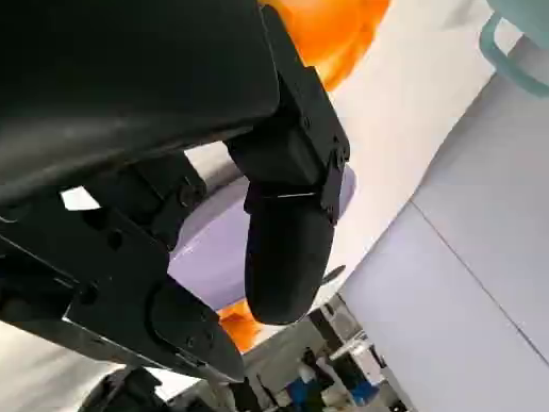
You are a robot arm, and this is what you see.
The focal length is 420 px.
more distant: pixel [498, 274] or pixel [365, 262]:
pixel [365, 262]
pixel [400, 142] z-depth:
44cm
lens-to-pixel [455, 30] distance:
33cm
